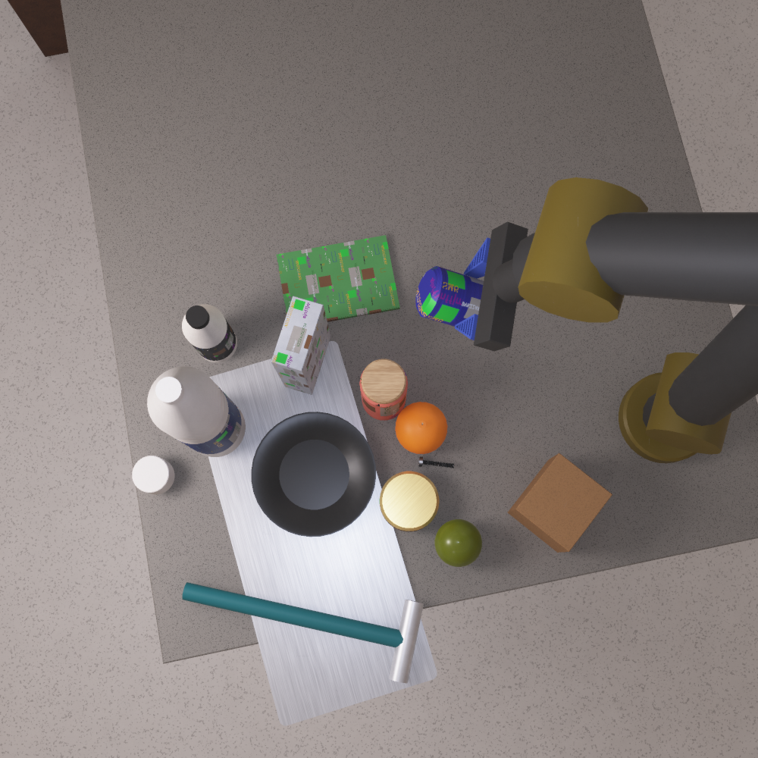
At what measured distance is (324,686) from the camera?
131.5 centimetres

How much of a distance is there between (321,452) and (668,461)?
0.501 m

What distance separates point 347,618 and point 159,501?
0.323m

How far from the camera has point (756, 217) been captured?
2.485ft

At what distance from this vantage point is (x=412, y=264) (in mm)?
1436

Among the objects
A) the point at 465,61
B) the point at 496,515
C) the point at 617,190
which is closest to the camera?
the point at 617,190

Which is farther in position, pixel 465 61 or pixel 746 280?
pixel 465 61

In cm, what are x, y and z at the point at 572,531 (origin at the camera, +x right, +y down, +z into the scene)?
(26.2, 20.7, 126.9)

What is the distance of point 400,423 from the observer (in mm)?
1332

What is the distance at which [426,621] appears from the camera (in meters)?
2.239

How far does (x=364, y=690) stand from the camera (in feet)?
4.310

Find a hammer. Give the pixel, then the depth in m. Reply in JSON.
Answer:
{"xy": [323, 622], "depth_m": 1.307}

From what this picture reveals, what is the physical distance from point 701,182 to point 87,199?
1606 millimetres

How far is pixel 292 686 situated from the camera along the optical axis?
1315 mm

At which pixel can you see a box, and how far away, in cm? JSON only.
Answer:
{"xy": [302, 345], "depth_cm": 122.5}

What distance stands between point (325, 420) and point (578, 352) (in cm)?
39.3

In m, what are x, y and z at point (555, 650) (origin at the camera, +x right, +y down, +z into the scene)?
(0.419, 0.645, 2.225)

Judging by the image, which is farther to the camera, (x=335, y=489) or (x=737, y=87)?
(x=737, y=87)

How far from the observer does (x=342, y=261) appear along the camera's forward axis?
1428 mm
